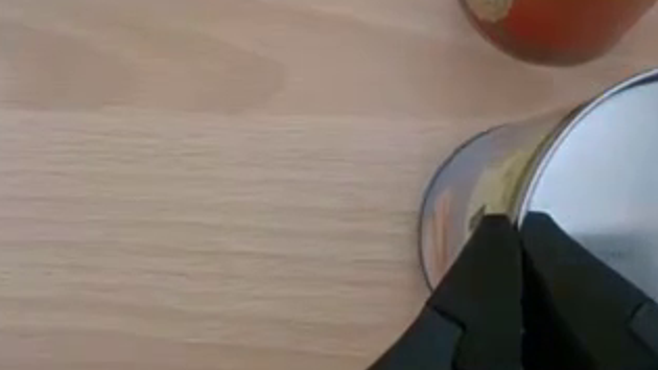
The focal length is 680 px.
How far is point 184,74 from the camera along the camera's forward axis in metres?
0.226

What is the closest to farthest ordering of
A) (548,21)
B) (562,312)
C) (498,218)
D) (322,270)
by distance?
(562,312) < (498,218) < (548,21) < (322,270)

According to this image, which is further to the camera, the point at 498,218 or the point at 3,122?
the point at 3,122

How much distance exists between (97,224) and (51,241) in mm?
13

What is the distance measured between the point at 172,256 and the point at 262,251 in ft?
0.085

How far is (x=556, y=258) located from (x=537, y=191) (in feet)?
0.105

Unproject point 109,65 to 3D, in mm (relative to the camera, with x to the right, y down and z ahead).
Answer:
(-67, -38, 228)

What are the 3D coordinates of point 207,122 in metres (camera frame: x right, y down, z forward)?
(-0.037, -0.020, 0.223)

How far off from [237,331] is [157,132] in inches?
2.58

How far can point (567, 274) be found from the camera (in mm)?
81

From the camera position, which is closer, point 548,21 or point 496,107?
point 548,21

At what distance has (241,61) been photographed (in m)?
0.227

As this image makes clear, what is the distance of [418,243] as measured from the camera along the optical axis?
0.215 m

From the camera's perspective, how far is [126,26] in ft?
0.755

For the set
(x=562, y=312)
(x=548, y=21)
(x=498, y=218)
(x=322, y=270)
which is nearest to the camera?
(x=562, y=312)

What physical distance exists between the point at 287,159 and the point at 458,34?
0.071m

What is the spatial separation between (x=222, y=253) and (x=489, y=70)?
4.08 inches

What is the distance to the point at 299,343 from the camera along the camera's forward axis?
21.0cm

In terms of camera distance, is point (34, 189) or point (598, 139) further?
point (34, 189)

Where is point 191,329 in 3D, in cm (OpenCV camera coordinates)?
(-3.9, 4.1, 21.2)

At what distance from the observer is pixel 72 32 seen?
230mm

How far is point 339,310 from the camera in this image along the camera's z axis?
0.211 metres

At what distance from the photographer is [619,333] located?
0.066 m
